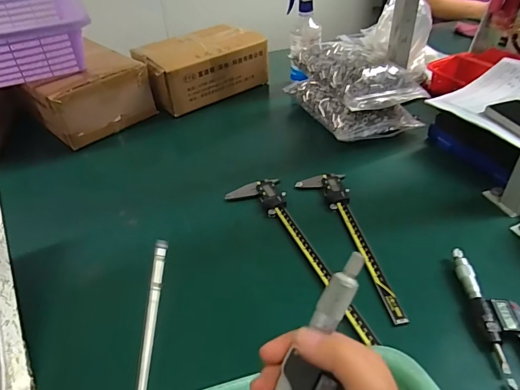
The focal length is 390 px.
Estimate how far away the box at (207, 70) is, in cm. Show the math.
Endpoints: (150, 84), (268, 48)
Real size ≈ 28.2 cm
Size in the image = √((268 - 150)² + (84 - 48)²) = 123 px
Depth = focal length × real size / size in the image = 390 × 28.2 / 123 = 89.4 cm
